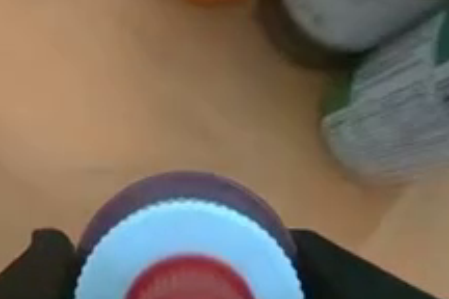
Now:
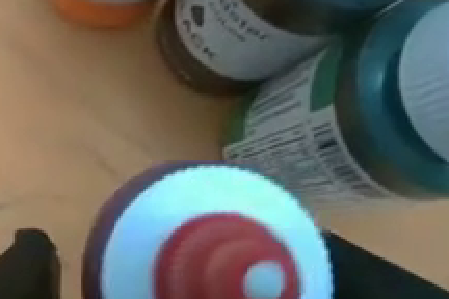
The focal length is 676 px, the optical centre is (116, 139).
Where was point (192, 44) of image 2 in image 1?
[301, 15]
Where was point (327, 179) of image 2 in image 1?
[448, 133]
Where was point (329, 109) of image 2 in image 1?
out of view
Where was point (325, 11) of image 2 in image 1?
out of view
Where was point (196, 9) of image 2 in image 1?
out of view
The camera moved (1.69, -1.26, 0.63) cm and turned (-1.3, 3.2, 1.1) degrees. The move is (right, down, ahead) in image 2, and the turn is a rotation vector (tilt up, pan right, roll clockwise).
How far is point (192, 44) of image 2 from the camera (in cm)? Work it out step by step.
In image 1: (301, 15)
Lens distortion: small
With the camera's turn undone = (301, 15) rotated by (1.3, -3.2, -1.1) degrees = (259, -2)
Parallax in x = 259 − 192 = 67 px
Pixels from centre = 259 − 116 = 143 px
Depth = (focal length × move right − pixels from centre × move ahead) / parallax = (676 × 1.69 − 143 × 0.63) / 67 = (1142.44 − 90.09) / 67 = 1052.35 / 67 = 15.7 cm
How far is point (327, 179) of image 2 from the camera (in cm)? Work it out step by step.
In image 1: (448, 133)
Lens distortion: small
With the camera's turn undone = (448, 133) rotated by (1.3, -3.2, -1.1) degrees = (402, 112)
Parallax in x = 402 − 327 = 75 px
Pixels from centre = 402 − 116 = 286 px
Depth = (focal length × move right − pixels from centre × move ahead) / parallax = (676 × 1.69 − 286 × 0.63) / 75 = (1142.44 − 180.18) / 75 = 962.26 / 75 = 12.8 cm
